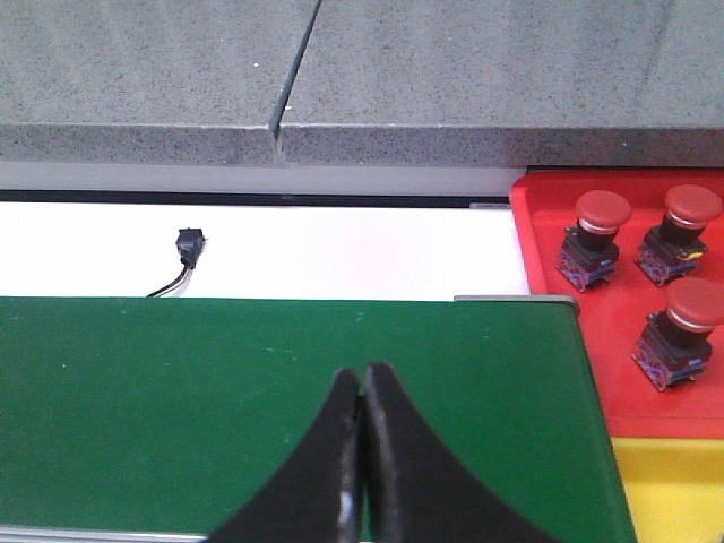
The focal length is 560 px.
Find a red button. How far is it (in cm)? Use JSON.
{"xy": [692, 203], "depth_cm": 40.1}
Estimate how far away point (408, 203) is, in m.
0.54
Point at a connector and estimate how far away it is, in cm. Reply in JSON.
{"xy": [189, 243], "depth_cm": 48.8}
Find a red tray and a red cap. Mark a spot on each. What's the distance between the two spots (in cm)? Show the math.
Red tray: pixel (687, 410), depth: about 37.2 cm
Red cap: pixel (695, 299), depth: about 34.2 cm
Gap across the image: about 7.7 cm
Depth gap = 37.2 - 34.2 = 3.0 cm
Distance = sqrt(gap across the image^2 + depth gap^2) = sqrt(7.7^2 + 3.0^2) = 8.3 cm
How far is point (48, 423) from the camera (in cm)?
31.2
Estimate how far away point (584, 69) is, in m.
0.51
